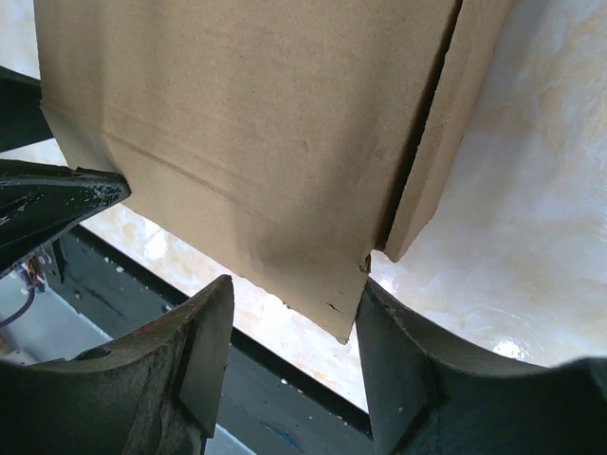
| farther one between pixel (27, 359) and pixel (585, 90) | Pixel (27, 359) |
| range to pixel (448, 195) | 6.1 inches |
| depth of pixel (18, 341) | 22.8 inches |
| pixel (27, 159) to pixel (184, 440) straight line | 14.9 inches |
